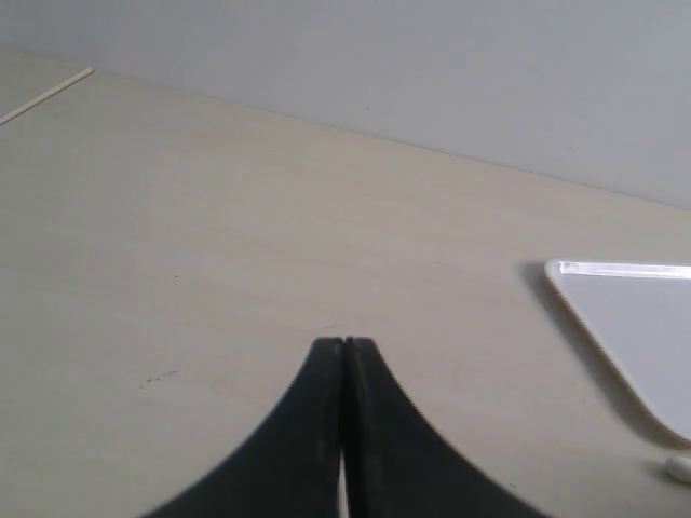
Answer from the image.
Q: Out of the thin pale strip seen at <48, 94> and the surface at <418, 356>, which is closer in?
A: The surface at <418, 356>
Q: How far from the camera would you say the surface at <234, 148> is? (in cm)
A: Approximately 58.0 centimetres
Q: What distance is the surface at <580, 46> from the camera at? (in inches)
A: Approximately 22.9 inches
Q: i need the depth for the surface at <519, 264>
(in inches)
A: Approximately 19.6 inches
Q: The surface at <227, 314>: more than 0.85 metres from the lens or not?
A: No
